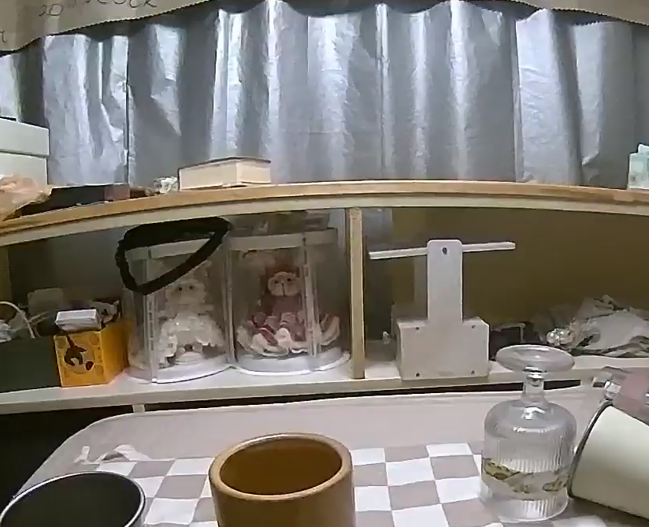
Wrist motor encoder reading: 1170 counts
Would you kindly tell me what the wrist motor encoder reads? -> 1170 counts
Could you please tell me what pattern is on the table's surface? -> Checkered
Measure the straight-line distance from the spot at (153, 315) to the cream paper cup seen at (645, 476). Roughly is fine. -> 72 centimeters
Are the camera and the spot at (399, 476) less than 20 centimeters apart? (yes/no) -> No
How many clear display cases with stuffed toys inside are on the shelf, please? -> Two
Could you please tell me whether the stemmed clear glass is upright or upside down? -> Upside down
From the camera's point of view, is the spot at (521, 101) or the cream paper cup seen at (645, 476) farther away? -> The spot at (521, 101)
Is the gap between the camera and the spot at (511, 120) smaller than 80 centimeters? (yes/no) -> No
